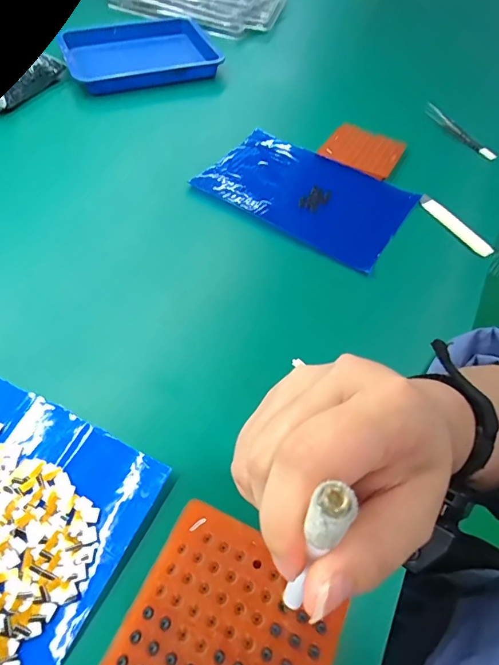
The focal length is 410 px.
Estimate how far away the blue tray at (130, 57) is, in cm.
60.7
